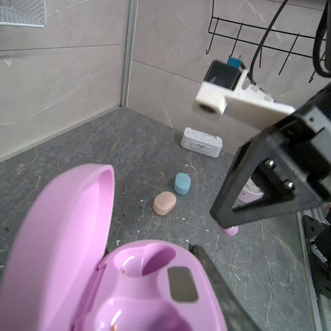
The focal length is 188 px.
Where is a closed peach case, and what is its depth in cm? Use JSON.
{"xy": [164, 202], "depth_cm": 42.8}
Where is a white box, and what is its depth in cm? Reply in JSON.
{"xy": [201, 145], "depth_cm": 65.0}
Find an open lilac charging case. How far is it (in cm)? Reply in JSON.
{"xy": [117, 271], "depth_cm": 6.9}
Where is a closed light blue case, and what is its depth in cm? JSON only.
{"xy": [182, 183], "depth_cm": 49.0}
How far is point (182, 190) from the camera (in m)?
0.478
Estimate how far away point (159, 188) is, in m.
0.496
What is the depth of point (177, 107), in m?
0.802
